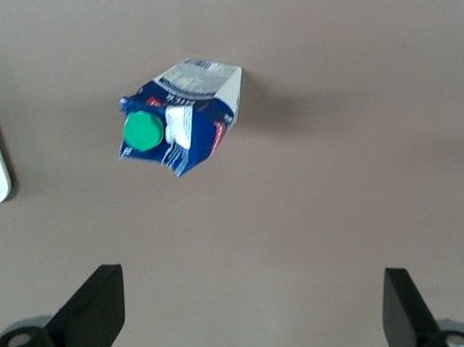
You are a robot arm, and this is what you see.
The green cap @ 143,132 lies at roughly 37.6 centimetres from the camera.
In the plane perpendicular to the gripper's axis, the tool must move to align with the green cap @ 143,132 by 11.0 centimetres to the left and 2.2 centimetres up.
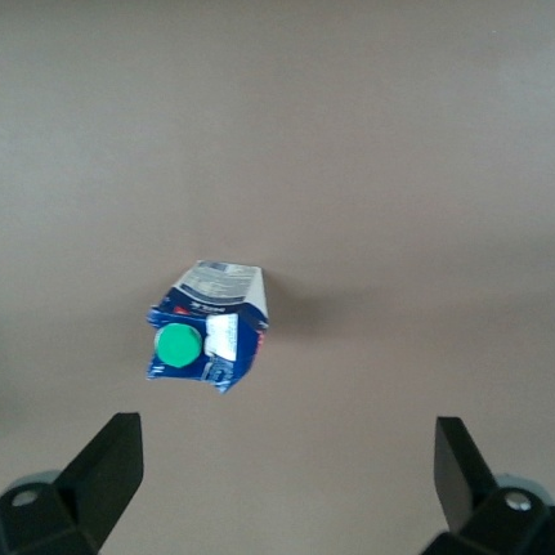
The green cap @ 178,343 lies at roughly 37.5 centimetres from the camera.
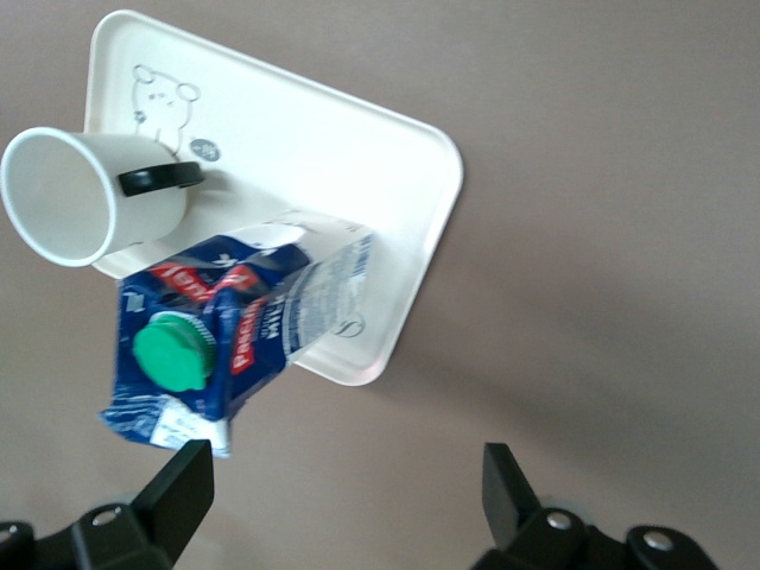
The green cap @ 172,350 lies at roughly 18.5 centimetres from the camera.
